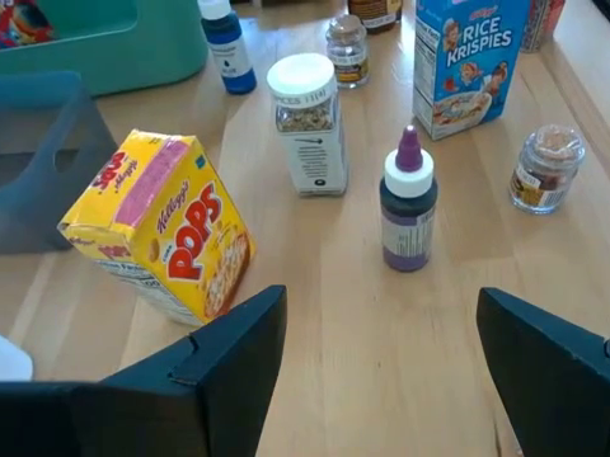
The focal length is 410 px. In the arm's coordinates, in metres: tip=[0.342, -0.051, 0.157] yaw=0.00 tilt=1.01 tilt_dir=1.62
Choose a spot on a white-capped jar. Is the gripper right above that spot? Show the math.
White-capped jar: at (308, 121)
Where the gripper would land: (385, 438)
Offset right in the image: about -0.041 m
Offset up in the image: about 0.183 m
Image right, in the arm's axes = (cos(yaw), sin(yaw)) = (cos(0.00), sin(0.00)) = (1.000, 0.000)
Image up, in the arm's axes = (-sin(yaw), cos(yaw)) = (0.000, 1.000)
Move = offset right * image right + offset up * image up = -0.041 * (1.000, 0.000) + 0.183 * (0.000, 1.000) = (-0.041, 0.183) m
Target = tip + move = (0.342, -0.051) + (-0.041, 0.183) = (0.301, 0.132) m
Distance to move = sqrt((-0.041)^2 + 0.183^2) = 0.188 m
Lined up (within 0.02 m)? 0.188 >= 0.02, so no
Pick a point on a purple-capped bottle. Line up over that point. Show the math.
Purple-capped bottle: at (406, 208)
Where the gripper would land: (385, 438)
Offset right in the image: about 0.019 m
Offset up in the image: about 0.108 m
Image right, in the arm's axes = (cos(yaw), sin(yaw)) = (cos(0.00), sin(0.00)) = (1.000, 0.000)
Image up, in the arm's axes = (-sin(yaw), cos(yaw)) = (0.000, 1.000)
Move = offset right * image right + offset up * image up = 0.019 * (1.000, 0.000) + 0.108 * (0.000, 1.000) = (0.019, 0.108) m
Target = tip + move = (0.342, -0.051) + (0.019, 0.108) = (0.361, 0.057) m
Distance to move = sqrt(0.019^2 + 0.108^2) = 0.110 m
Lined up already (within 0.02 m)? 0.110 >= 0.02, so no
